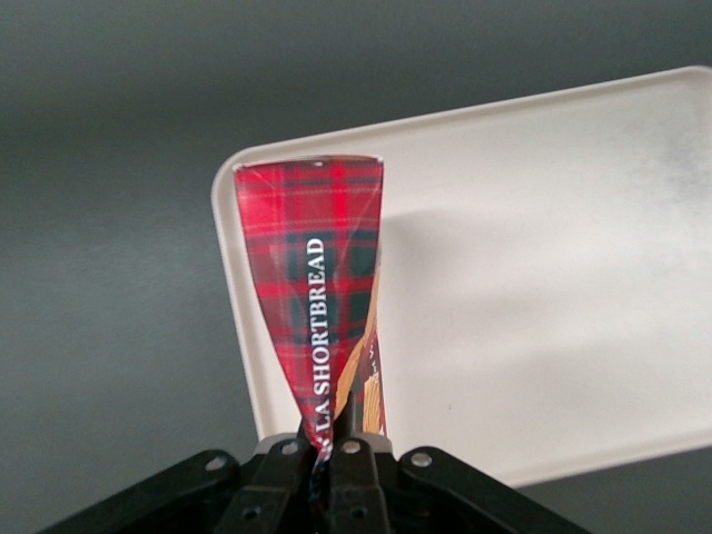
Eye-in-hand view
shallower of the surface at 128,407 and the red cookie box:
the red cookie box
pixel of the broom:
broom not found
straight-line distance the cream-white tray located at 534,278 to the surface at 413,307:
8.8 cm
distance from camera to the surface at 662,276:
30.5 cm
